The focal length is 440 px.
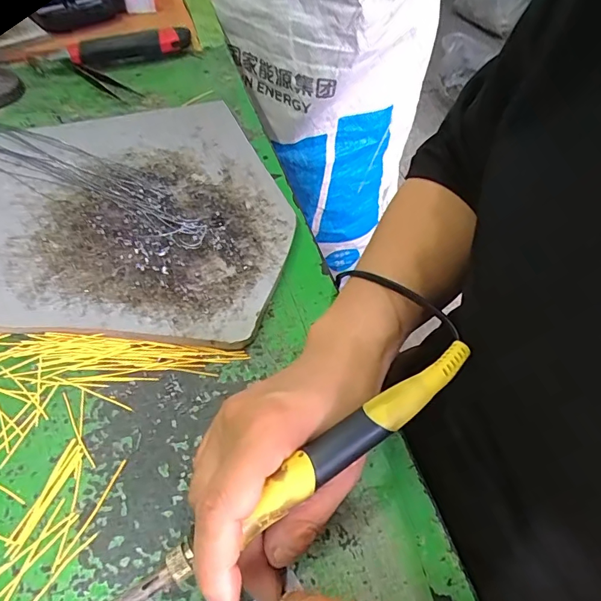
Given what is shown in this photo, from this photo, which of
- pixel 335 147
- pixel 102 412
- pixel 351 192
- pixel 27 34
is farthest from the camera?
pixel 351 192

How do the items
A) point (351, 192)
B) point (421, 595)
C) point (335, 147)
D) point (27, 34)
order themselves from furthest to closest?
point (351, 192) > point (335, 147) > point (27, 34) > point (421, 595)

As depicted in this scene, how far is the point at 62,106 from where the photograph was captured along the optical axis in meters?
0.47

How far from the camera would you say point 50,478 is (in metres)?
0.23

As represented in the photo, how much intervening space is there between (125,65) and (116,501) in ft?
1.64

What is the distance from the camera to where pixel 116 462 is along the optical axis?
24.1 centimetres

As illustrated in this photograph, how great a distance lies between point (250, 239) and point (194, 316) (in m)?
0.08

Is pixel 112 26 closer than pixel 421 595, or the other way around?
pixel 421 595

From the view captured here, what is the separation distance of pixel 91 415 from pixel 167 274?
10.5 centimetres

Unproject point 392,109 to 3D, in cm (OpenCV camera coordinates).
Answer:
(14.5, -30.0, 69.6)

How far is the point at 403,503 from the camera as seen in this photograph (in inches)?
9.41

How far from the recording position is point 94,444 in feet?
0.81

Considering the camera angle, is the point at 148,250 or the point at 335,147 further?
the point at 335,147

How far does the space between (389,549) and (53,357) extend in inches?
8.88

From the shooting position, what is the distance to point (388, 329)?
0.815 feet

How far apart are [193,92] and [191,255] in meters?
0.28

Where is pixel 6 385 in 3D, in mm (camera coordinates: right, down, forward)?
(-176, 51, 265)

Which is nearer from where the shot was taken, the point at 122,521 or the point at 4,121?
the point at 122,521

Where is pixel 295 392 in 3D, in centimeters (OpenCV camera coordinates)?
(-0.2, 4.3, 20.5)

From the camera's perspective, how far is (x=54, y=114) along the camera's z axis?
453 mm

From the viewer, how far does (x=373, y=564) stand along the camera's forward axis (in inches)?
8.63

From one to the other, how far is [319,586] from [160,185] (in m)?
0.31

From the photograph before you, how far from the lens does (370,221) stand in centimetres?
88.7
